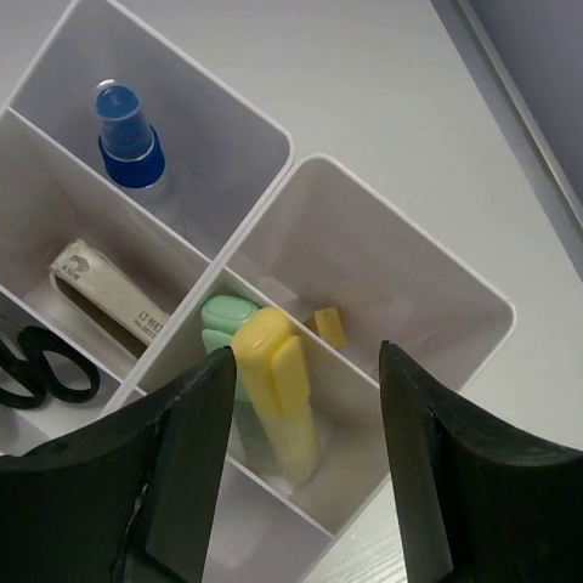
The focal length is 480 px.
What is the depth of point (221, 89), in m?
0.165
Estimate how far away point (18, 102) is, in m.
0.169
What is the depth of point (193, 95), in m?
0.172
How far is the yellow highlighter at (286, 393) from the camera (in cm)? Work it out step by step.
Physical span ≈ 2.2 cm
Edges: (253, 403), (309, 387)
Span in pixels = √((309 − 253)² + (403 − 387)²) = 58 px
Distance from the camera = focal length × physical span ÷ span in pixels = 480 × 2.2 ÷ 58 = 18.2 cm
